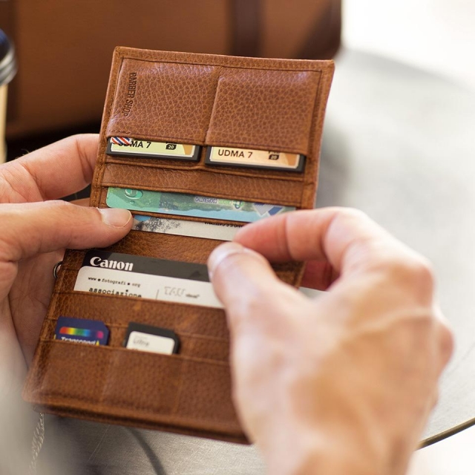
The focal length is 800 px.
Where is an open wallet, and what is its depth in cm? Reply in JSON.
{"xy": [180, 214], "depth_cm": 36.4}
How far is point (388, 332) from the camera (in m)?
0.284
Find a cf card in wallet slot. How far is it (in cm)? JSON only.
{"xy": [254, 159], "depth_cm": 35.5}
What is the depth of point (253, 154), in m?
0.355
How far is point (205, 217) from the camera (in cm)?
36.1
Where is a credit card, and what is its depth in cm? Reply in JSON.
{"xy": [191, 205], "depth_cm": 36.4}
